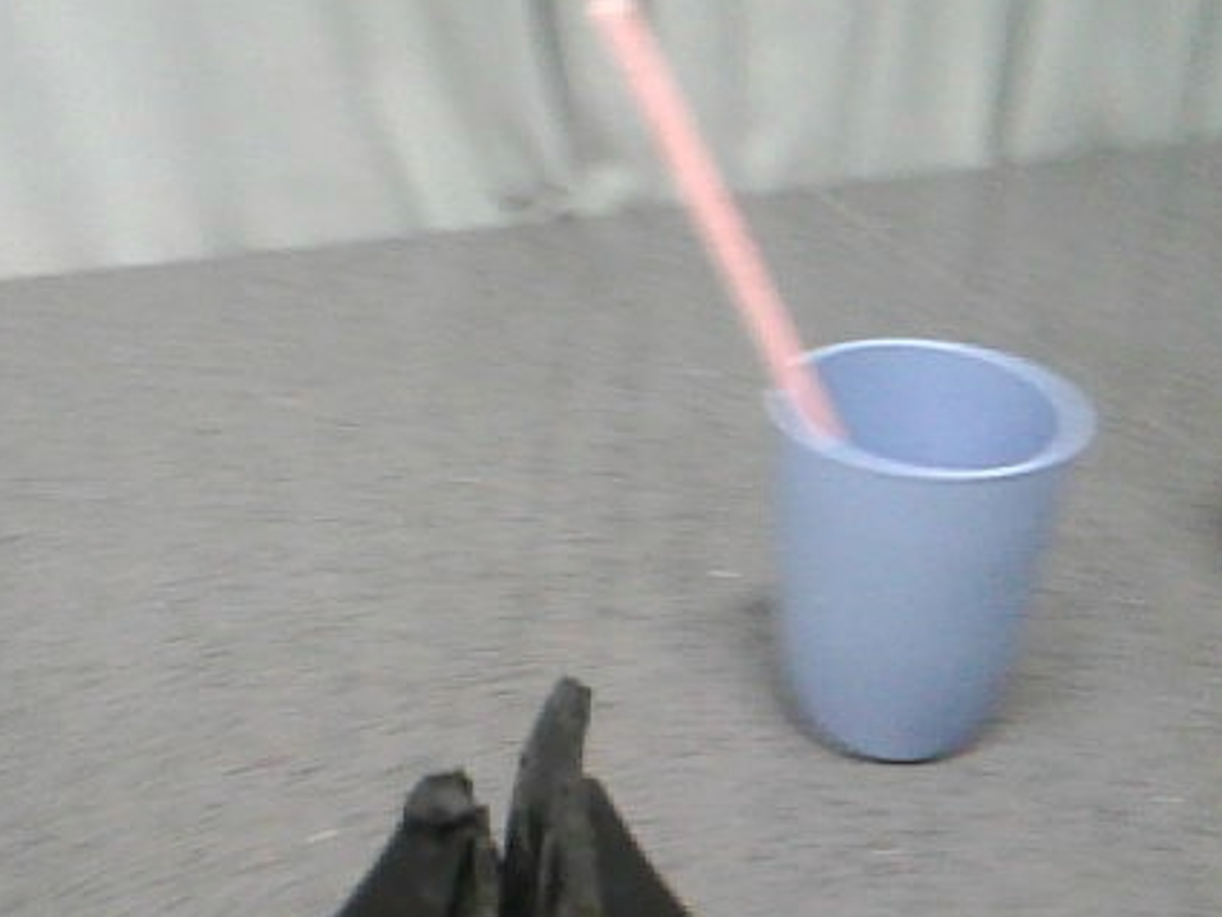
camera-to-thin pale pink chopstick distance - 33.9 cm
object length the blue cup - 12.0 cm
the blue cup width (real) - 7.1 cm
